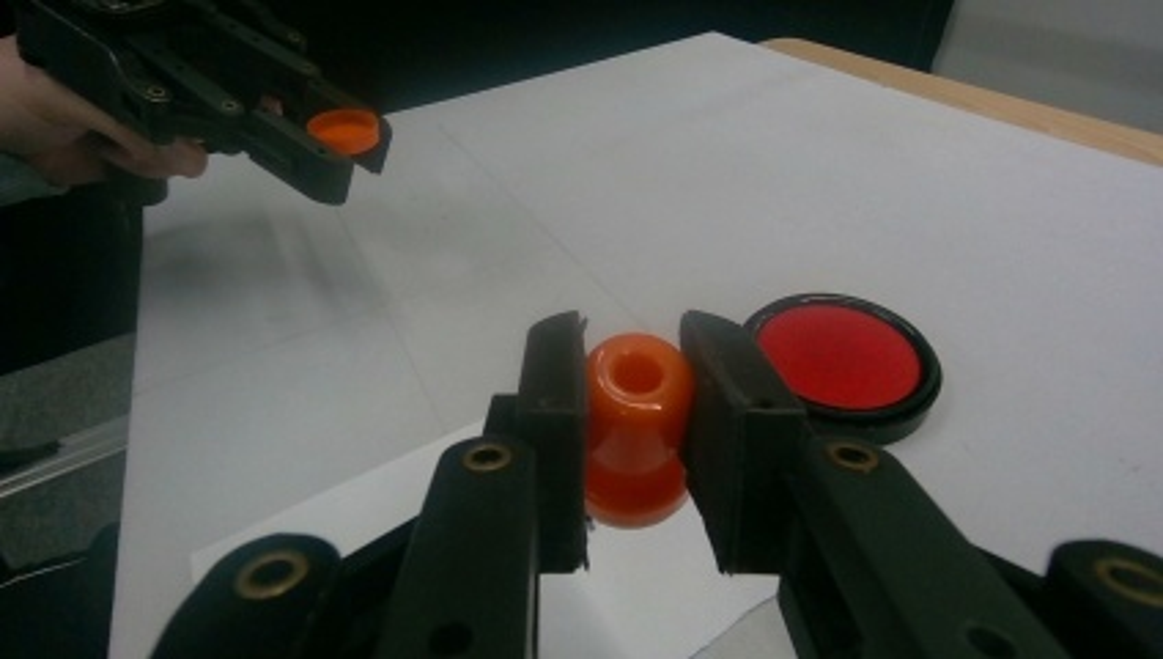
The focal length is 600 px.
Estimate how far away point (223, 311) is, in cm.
28.5
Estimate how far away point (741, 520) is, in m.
0.076
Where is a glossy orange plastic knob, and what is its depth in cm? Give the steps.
Location: (640, 377)
Opposite edges: (640, 336), (640, 525)
Apparent span = 525 - 336 = 189 px
Real span ≈ 3.1 cm
Depth = focal length · real span / apparent span = 600 · 3.1 / 189 = 9.8 cm
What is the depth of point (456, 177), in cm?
37.6
